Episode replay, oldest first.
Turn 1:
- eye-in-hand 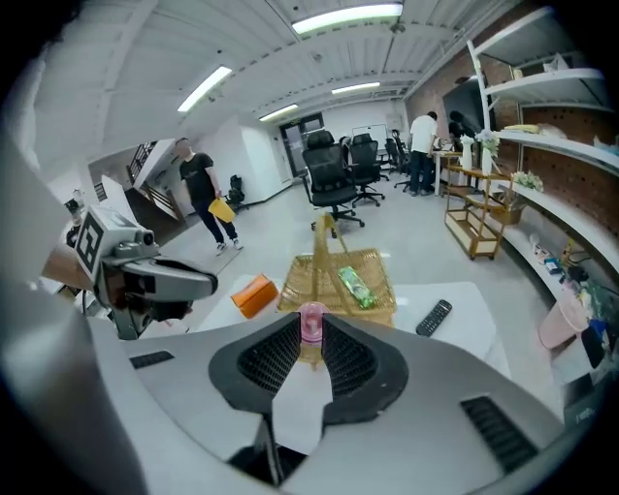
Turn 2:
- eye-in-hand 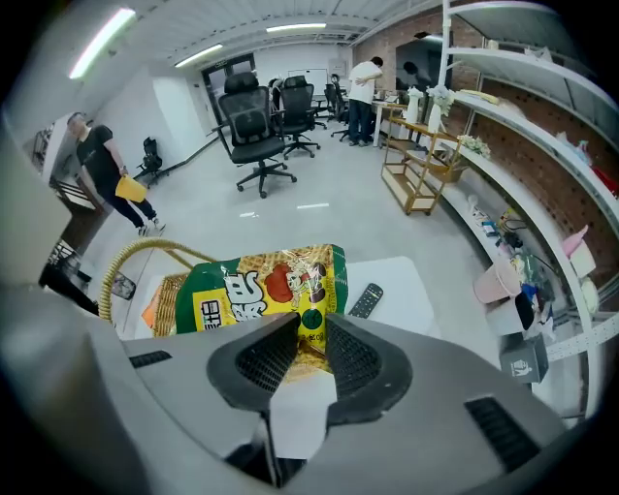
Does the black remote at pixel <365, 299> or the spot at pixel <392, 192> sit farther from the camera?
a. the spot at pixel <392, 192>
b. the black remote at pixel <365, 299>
a
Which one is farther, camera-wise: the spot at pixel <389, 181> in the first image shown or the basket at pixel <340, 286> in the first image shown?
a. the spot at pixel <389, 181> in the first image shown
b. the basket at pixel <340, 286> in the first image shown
a
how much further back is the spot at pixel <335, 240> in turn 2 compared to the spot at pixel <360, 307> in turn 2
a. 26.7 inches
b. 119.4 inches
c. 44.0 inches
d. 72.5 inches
a
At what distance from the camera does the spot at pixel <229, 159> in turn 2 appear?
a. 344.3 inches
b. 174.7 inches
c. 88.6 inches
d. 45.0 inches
c
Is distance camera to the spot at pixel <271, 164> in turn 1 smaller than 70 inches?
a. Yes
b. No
b
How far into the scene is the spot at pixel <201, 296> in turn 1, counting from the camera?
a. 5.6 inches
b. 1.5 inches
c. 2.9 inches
a
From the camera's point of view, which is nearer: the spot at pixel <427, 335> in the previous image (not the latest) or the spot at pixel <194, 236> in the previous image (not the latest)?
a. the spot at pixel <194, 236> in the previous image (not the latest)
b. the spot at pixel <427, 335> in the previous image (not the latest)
b
